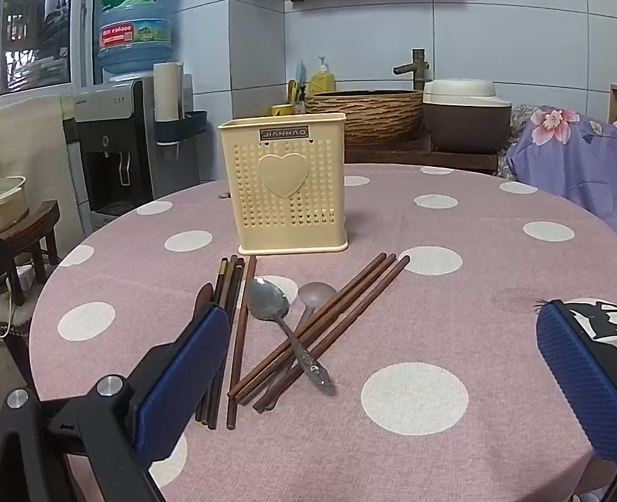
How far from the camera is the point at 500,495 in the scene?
6.20 inches

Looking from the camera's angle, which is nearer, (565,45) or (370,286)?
(370,286)

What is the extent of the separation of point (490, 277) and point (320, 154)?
0.732 feet

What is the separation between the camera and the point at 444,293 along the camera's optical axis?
0.348 metres

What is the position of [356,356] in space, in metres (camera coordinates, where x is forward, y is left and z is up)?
(0.287, -0.034, -0.082)

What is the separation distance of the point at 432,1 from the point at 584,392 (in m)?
1.437

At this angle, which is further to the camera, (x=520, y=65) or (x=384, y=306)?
(x=520, y=65)

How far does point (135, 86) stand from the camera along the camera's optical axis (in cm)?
92.9

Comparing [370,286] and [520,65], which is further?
[520,65]

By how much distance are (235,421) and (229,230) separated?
13.44 inches

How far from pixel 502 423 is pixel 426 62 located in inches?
49.66

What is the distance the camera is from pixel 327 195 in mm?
428

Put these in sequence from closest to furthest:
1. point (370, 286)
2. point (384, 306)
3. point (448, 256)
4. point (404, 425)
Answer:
point (404, 425) → point (384, 306) → point (370, 286) → point (448, 256)

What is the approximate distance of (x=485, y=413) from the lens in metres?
0.213

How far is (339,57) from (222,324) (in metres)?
1.438

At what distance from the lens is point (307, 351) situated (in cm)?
28.0

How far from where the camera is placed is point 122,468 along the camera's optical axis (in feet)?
0.175

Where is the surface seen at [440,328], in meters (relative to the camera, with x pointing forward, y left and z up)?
(0.304, -0.108, -0.067)

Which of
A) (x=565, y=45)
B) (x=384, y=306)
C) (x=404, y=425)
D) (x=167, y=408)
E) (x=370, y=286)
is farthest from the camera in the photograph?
(x=565, y=45)

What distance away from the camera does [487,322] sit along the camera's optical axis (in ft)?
0.976

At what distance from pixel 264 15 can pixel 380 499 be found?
4.700 feet

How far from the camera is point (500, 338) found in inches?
10.88

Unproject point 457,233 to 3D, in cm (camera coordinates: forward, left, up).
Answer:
(46.8, -19.1, 2.0)
